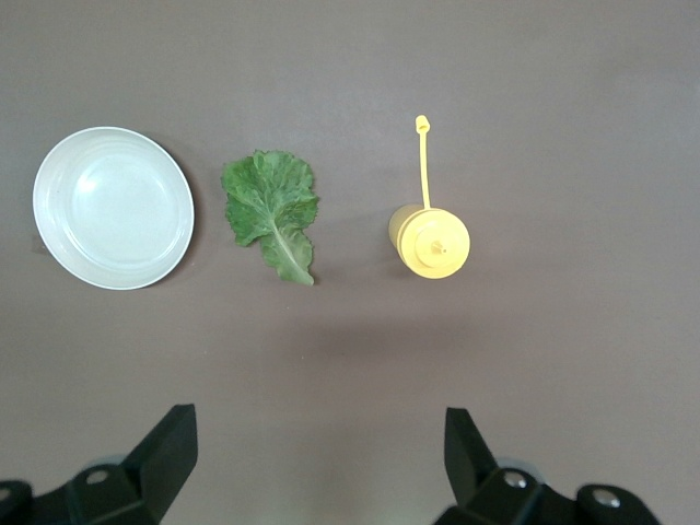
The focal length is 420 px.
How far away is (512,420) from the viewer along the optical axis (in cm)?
58.2

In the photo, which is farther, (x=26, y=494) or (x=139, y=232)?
(x=139, y=232)

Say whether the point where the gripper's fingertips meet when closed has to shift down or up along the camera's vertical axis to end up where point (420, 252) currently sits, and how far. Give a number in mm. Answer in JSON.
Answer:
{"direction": "up", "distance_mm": 70}

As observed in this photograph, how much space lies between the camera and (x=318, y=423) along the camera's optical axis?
587 mm

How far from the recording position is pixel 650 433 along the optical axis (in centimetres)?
58.3

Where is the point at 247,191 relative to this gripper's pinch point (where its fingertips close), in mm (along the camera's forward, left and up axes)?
(355, 118, 148)

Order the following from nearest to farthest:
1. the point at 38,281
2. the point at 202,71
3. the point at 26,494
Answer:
the point at 26,494 → the point at 202,71 → the point at 38,281

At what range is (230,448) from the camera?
1.956 feet

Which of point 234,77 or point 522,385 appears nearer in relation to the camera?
point 234,77

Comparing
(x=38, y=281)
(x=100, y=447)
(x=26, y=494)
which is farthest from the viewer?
(x=100, y=447)

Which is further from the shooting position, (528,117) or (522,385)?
(522,385)

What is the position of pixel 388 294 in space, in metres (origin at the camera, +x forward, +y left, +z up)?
(0.554, -0.047, -0.040)

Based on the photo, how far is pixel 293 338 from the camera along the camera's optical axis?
1.859 feet

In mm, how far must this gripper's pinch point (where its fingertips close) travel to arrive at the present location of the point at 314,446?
475

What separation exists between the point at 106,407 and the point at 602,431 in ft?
2.273

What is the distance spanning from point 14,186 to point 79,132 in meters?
0.125

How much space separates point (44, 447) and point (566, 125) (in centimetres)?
83.0

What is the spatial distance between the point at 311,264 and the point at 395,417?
24.2cm

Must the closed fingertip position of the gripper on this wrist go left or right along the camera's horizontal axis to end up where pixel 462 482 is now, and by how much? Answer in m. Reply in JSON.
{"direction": "right", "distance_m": 0.043}

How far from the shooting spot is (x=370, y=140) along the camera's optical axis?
1.709ft

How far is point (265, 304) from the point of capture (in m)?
0.559

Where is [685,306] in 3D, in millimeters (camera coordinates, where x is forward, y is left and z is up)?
(551, -437, -56)

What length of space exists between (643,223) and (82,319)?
74.6cm

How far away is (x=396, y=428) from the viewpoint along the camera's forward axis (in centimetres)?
58.7

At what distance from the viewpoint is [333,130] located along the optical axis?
520mm

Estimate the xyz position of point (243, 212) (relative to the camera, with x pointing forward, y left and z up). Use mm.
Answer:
(529, 137, 64)

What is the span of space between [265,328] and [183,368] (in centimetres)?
12.9
